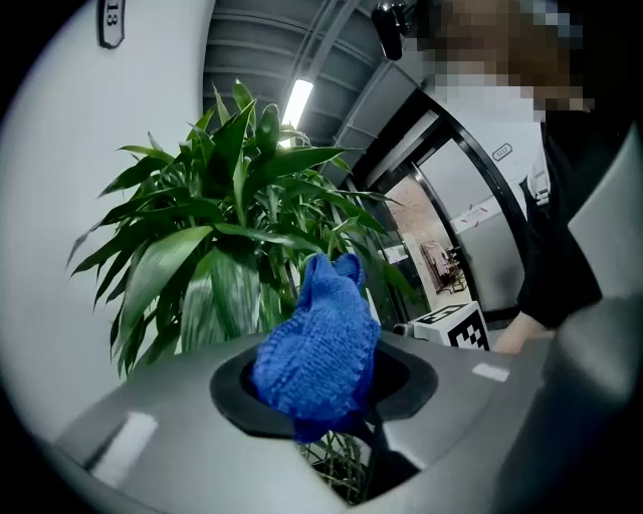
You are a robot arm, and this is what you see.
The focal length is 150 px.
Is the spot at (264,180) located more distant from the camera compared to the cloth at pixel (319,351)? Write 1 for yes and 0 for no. 1
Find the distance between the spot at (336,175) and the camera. Estimated at 253.0 centimeters.
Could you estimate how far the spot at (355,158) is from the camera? It's 223.5 centimeters away.
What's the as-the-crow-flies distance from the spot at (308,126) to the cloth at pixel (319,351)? I get 259.9 centimeters.
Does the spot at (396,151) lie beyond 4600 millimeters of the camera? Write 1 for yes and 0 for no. 0
